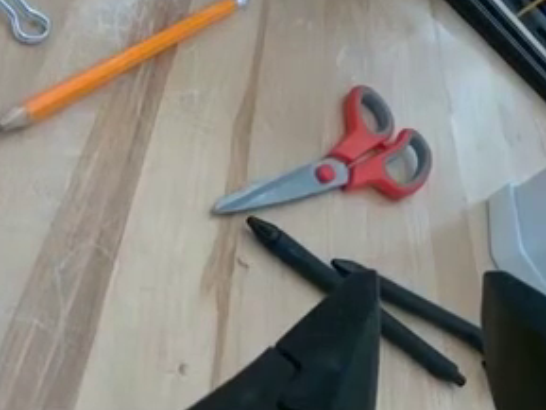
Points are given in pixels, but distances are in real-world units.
est. distance pixel x=197, y=70 to pixel x=248, y=341	13.5 cm
pixel x=352, y=110 minus pixel x=197, y=70 depth	6.7 cm
measured depth of pixel x=492, y=116	56.8 cm
estimated 3D distance, pixel x=180, y=378 to pixel x=492, y=116	45.2 cm
